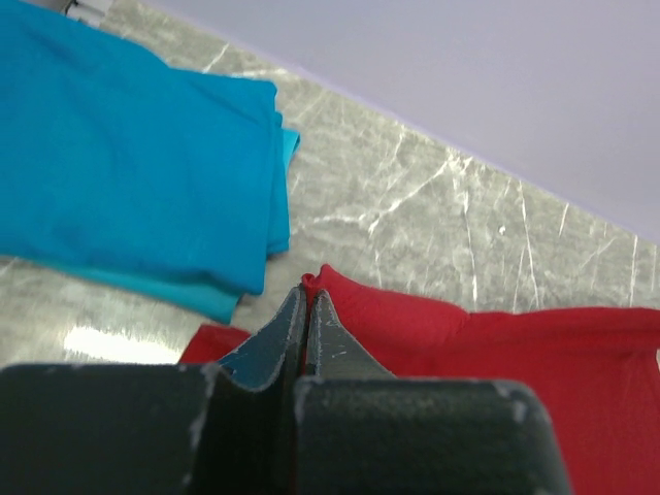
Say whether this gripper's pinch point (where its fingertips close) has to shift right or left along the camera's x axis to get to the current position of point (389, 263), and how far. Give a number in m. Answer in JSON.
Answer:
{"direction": "right", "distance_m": 0.071}

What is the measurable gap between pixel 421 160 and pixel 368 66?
128mm

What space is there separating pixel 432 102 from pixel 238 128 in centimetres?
24.2

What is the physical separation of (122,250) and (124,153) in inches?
3.11

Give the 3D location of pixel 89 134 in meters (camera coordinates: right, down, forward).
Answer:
(-0.182, -0.088, 0.304)

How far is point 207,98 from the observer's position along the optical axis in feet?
1.197

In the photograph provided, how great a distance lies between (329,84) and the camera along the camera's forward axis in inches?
18.78

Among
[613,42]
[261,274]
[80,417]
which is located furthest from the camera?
[613,42]

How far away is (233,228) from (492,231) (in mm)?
339

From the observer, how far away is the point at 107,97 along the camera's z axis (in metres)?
0.324

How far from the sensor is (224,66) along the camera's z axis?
430mm

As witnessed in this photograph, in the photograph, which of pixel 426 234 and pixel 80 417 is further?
pixel 426 234

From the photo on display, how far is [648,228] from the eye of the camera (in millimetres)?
617

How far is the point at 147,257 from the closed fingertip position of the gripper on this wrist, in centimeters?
19.0

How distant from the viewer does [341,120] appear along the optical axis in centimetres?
47.0

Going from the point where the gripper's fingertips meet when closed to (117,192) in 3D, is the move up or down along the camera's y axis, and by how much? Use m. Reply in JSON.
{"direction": "up", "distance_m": 0.060}

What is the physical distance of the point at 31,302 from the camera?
29.8 centimetres

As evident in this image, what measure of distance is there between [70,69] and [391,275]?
341 mm

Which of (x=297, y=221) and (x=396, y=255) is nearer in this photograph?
(x=297, y=221)

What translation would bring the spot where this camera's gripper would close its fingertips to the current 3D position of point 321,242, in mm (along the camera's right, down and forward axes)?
(-1, -25, 260)

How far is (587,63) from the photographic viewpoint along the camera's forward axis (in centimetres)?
39.3

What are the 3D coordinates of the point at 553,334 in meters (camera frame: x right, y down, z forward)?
(0.268, 0.101, 0.477)

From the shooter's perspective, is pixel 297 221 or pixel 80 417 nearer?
pixel 80 417

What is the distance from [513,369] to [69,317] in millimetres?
434

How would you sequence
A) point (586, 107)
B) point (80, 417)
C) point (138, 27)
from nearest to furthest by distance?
point (80, 417)
point (138, 27)
point (586, 107)

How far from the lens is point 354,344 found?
92 millimetres

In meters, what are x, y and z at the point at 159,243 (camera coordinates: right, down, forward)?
(-0.124, -0.005, 0.295)
